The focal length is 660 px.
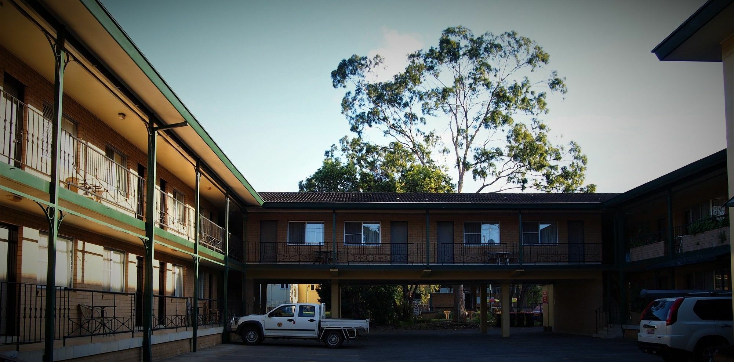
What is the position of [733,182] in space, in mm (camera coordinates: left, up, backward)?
(-7945, -36, -14375)

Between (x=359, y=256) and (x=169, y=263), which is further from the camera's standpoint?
(x=359, y=256)

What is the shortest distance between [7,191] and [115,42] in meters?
3.21

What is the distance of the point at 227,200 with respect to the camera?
25531 millimetres

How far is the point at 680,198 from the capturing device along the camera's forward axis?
26234 mm

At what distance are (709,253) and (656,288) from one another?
17.1 ft

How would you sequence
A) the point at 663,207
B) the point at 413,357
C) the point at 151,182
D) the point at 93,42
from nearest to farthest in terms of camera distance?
the point at 93,42
the point at 151,182
the point at 413,357
the point at 663,207

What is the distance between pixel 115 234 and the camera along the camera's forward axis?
17188 mm

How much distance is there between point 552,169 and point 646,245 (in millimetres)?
20910

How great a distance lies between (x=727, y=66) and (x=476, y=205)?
1544cm

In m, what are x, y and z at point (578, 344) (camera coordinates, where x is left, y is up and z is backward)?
(-8.19, -6.31, -25.66)

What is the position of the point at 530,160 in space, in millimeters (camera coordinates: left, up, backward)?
(-11452, 1404, -46594)

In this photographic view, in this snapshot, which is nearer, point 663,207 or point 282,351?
point 282,351

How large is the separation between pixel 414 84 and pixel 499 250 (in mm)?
19970

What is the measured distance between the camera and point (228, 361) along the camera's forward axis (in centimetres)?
1836

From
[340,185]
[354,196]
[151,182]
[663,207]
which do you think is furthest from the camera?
[340,185]

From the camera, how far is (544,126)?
155 ft

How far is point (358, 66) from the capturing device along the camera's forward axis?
48375mm

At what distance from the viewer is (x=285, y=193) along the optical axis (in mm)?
33969

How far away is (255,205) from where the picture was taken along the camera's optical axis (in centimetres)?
2923

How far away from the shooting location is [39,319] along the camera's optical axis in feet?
45.7

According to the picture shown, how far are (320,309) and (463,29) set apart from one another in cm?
2815

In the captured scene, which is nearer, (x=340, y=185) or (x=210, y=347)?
(x=210, y=347)
